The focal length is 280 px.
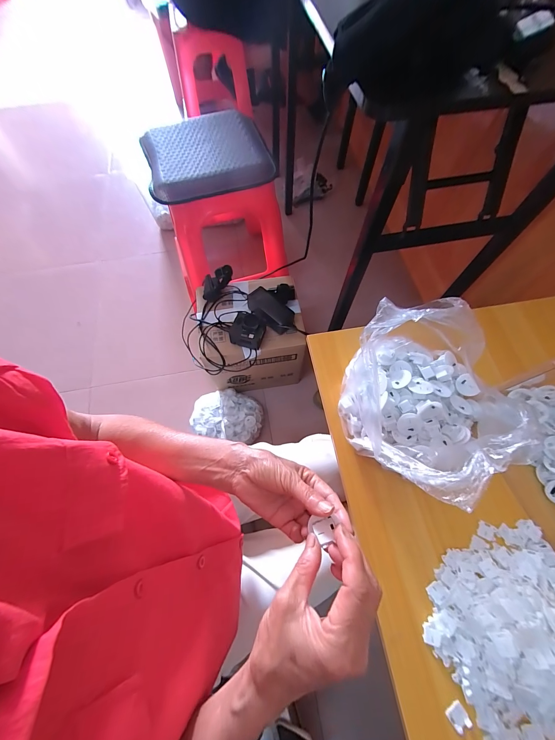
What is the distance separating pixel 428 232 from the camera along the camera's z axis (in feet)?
1.959

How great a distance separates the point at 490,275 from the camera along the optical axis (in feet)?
2.505

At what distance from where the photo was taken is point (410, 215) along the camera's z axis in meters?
0.560

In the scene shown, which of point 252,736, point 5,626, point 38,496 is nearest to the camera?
point 5,626

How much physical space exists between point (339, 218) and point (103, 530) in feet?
5.559

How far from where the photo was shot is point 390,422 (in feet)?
1.290

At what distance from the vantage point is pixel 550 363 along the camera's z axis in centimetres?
31.6

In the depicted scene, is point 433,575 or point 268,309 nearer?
point 433,575

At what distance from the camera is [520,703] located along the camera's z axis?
0.995ft

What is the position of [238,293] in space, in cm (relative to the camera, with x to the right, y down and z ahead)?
(-11.0, -21.6, 79.1)

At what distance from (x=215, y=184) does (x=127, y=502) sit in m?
0.758

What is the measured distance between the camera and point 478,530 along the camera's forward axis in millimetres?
375

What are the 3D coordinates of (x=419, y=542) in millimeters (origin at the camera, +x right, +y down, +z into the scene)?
(190, 232, 376)

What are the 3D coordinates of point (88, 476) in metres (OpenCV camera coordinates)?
(-0.144, 0.081, 0.214)

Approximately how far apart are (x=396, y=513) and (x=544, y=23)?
66.6cm

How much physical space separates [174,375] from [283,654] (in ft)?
3.036

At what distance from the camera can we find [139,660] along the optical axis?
0.676ft

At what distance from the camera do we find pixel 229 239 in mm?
1359

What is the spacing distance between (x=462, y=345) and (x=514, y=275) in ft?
1.861

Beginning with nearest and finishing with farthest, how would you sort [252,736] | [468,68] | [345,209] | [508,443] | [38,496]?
[38,496] → [252,736] → [508,443] → [468,68] → [345,209]

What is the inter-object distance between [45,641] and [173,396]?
35.09 inches

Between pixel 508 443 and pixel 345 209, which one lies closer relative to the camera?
pixel 508 443

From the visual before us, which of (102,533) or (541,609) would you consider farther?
(541,609)
